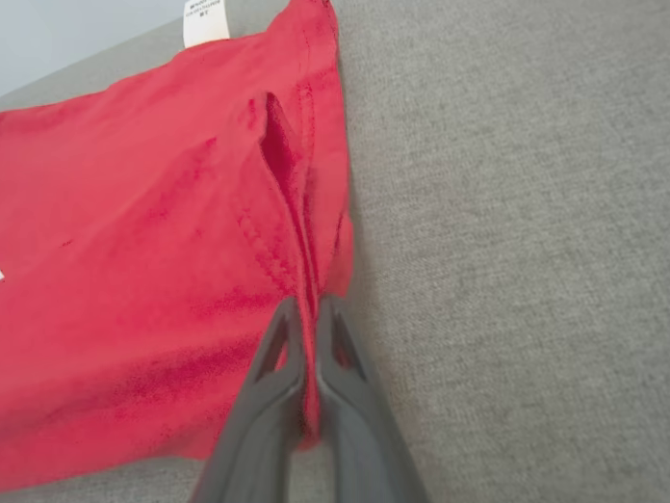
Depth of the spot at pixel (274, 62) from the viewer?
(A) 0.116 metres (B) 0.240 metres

B

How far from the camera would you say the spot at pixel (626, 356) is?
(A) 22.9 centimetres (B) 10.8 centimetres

B

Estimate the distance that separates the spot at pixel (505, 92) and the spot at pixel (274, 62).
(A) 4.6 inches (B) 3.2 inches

A

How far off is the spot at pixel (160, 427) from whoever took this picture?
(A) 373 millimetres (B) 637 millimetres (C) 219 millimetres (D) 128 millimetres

D

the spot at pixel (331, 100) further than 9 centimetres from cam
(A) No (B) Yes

B

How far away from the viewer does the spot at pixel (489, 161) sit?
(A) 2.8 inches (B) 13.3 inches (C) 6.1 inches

C

